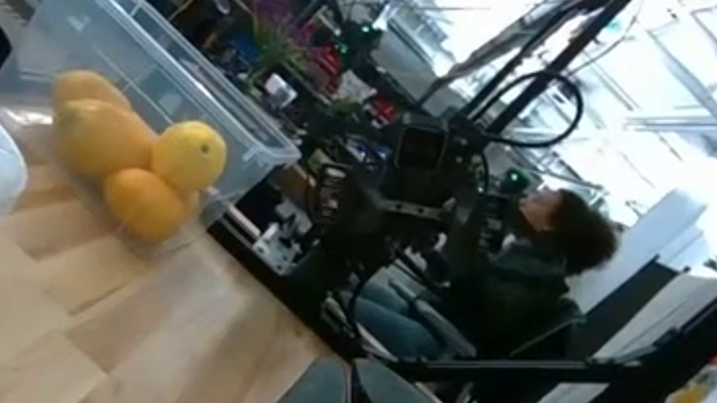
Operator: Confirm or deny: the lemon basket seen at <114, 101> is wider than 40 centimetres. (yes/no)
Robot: No
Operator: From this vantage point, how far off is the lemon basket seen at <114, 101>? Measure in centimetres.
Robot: Estimated at 53.2 centimetres.
